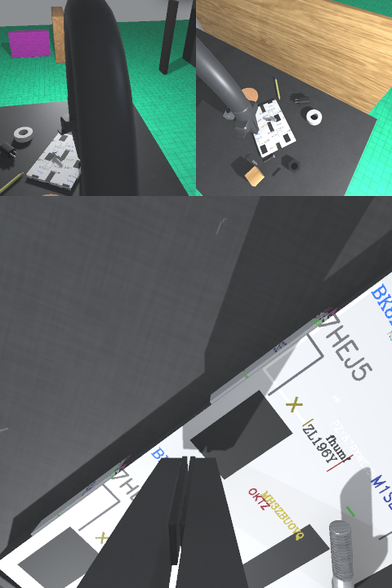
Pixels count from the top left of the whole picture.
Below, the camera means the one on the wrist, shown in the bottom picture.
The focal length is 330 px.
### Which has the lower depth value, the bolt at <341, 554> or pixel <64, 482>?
When the bolt at <341, 554> and pixel <64, 482> are compared by distance to the camera, the closer is the bolt at <341, 554>.

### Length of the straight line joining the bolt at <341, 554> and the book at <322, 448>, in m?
The distance of the bolt at <341, 554> from the book at <322, 448> is about 0.040 meters.

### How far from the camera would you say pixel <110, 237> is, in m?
The distance from the camera to pixel <110, 237> is 0.115 meters.

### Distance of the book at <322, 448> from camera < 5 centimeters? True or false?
False

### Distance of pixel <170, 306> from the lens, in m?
The distance between the lens and pixel <170, 306> is 0.120 meters.

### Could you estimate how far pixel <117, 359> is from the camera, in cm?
Pixel <117, 359> appears at a camera distance of 12.7 centimeters.

